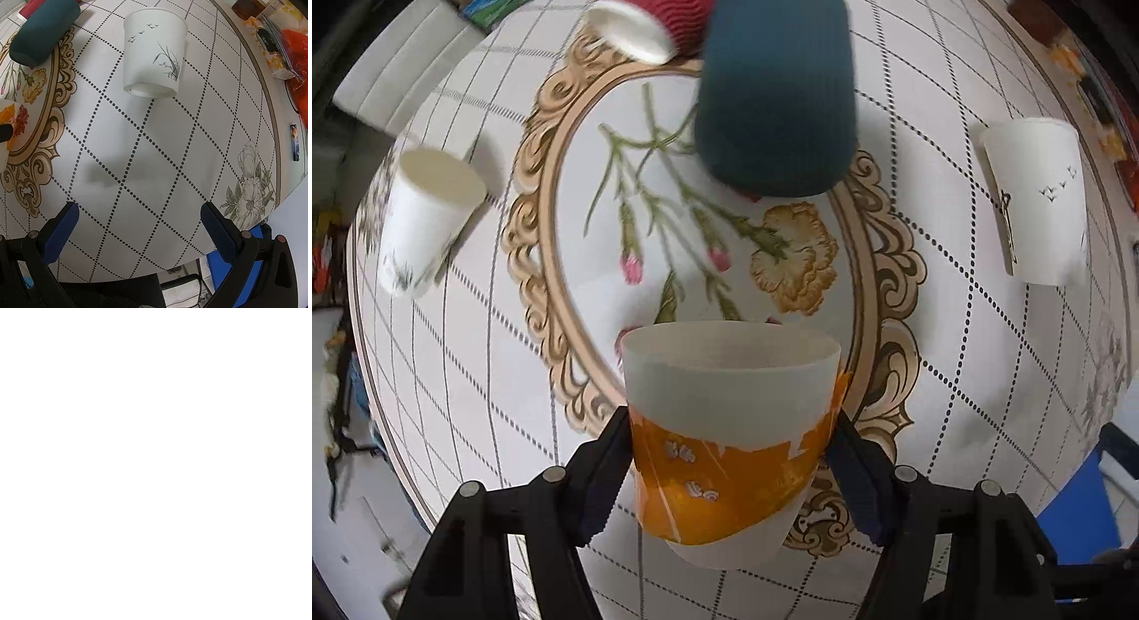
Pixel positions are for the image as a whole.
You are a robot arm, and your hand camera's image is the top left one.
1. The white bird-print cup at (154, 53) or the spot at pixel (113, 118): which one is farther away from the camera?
the spot at pixel (113, 118)
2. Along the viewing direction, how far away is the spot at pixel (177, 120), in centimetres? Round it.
18 centimetres
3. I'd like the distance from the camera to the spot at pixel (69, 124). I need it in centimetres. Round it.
15 centimetres
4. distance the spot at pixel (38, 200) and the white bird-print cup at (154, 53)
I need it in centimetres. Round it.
22 centimetres
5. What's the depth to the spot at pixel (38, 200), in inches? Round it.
6 inches
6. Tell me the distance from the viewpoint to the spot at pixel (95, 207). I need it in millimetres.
163 millimetres
